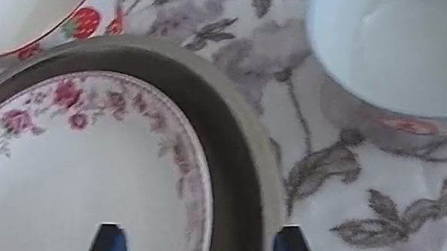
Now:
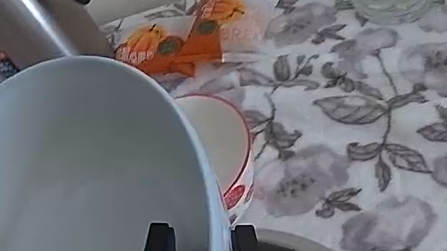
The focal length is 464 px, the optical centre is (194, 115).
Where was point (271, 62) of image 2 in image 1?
out of view
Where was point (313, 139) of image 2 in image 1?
out of view
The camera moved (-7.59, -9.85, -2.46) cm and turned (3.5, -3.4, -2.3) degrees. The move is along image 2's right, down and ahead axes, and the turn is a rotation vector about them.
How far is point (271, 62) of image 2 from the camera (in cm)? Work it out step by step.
Same point in image 1: out of view, so can't triangulate
Depth by eye: about 43.0 cm
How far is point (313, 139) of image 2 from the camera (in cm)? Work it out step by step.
Same point in image 1: out of view, so can't triangulate
Depth by eye: about 36.9 cm
